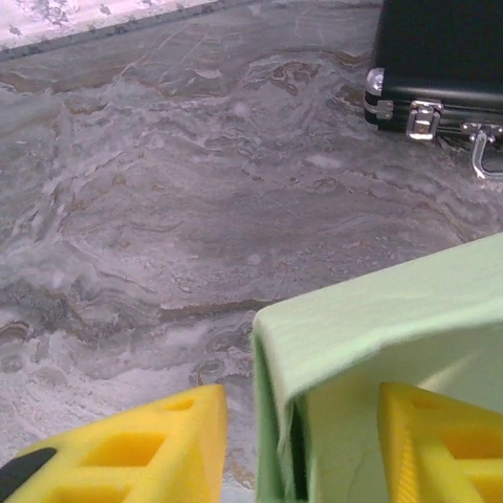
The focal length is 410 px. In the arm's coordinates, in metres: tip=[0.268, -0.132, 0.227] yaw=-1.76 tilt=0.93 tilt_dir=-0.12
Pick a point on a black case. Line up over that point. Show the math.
Black case: at (498, 53)
Spot straight below the gripper: (330, 447)
Offset right in the image ~ 0.148 m
Offset up in the image ~ 0.285 m
Image right, in the arm's axes = (cos(yaw), sin(yaw)) = (cos(-1.76), sin(-1.76)) = (-0.188, -0.982)
Image up, in the arm's axes = (-sin(yaw), cos(yaw)) = (0.982, -0.188)
Move = offset right * image right + offset up * image up = 0.148 * (-0.188, -0.982) + 0.285 * (0.982, -0.188) = (0.252, -0.199) m
Target = tip + move = (0.268, -0.132) + (0.252, -0.199) = (0.520, -0.331) m
Distance to move = sqrt(0.252**2 + (-0.199)**2) = 0.321 m
Lined up before moving (within 0.02 m)? 0.321 >= 0.02, so no
